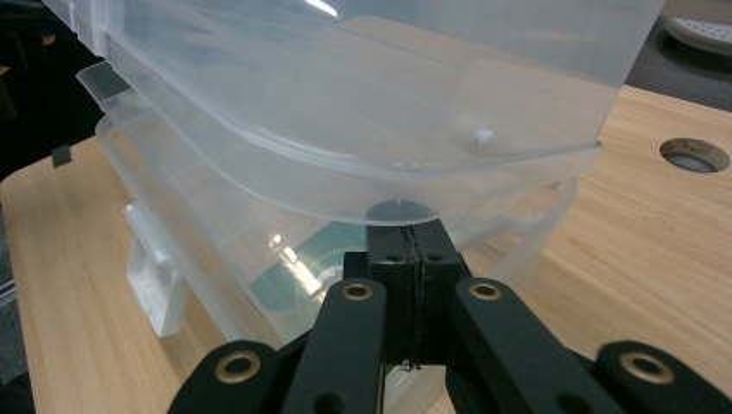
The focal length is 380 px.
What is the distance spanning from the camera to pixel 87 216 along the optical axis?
1.260ft

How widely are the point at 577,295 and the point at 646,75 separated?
162.3cm

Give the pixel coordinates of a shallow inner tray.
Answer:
(216, 173)

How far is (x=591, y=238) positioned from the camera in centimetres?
28.6

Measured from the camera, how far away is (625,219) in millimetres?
293

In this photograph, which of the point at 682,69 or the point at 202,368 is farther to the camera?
the point at 682,69

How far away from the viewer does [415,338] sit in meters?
0.08

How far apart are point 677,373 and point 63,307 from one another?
1.282 feet

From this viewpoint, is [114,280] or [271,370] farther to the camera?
[114,280]

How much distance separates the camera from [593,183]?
0.32 m

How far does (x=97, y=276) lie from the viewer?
12.73 inches

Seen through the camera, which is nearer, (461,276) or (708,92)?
(461,276)

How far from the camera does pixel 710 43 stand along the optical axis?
4.580 ft

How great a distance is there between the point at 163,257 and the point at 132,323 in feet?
0.41

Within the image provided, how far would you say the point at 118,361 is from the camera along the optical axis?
26.5cm

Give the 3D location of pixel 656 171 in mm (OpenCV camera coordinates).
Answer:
(254, -30, 324)

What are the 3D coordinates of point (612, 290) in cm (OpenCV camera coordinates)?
(16.9, 5.8, 25.4)

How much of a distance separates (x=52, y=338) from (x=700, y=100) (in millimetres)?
1786
